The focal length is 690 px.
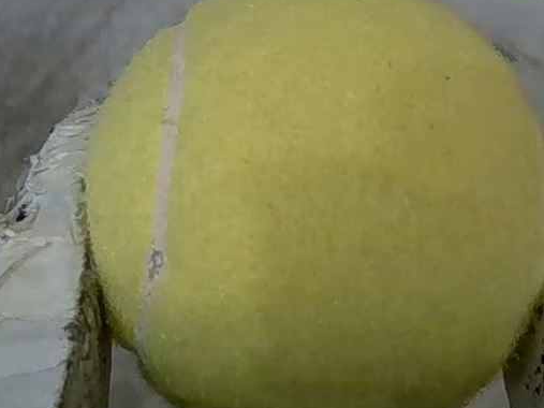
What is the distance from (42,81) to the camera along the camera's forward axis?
0.932 m

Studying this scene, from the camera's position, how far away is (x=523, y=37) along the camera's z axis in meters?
0.956

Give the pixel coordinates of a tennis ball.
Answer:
(322, 209)

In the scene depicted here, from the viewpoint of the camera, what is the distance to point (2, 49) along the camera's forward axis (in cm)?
96.3

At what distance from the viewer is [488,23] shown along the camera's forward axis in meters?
0.969
